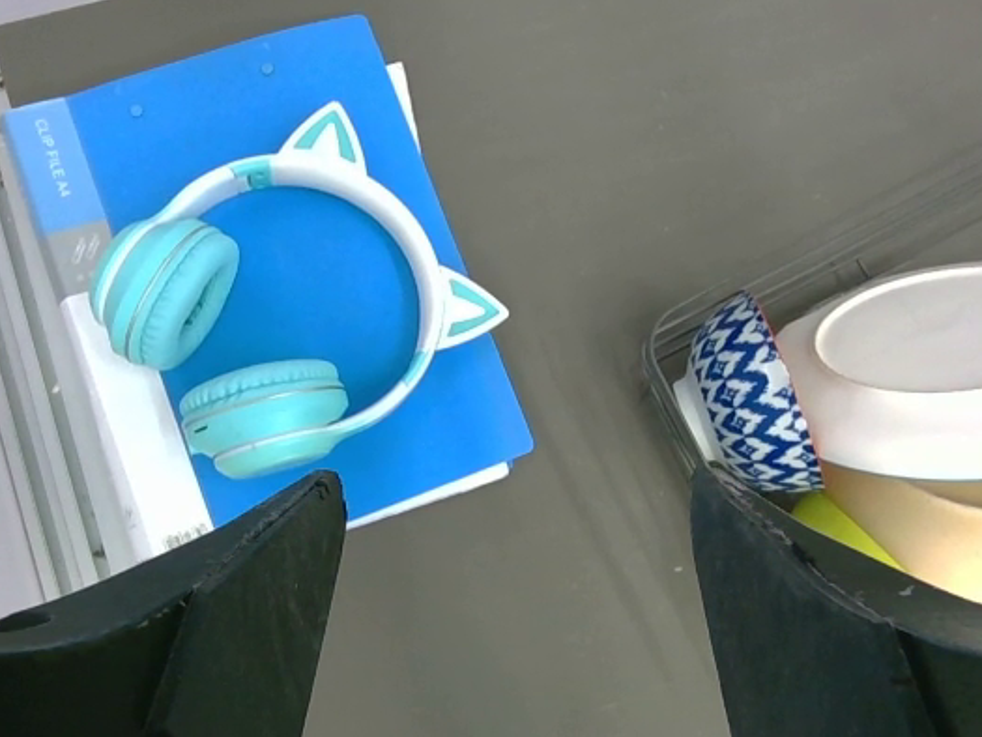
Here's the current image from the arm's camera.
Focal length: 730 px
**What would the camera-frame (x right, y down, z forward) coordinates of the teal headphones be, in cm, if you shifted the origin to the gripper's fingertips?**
(-12.5, -0.8, 23.4)

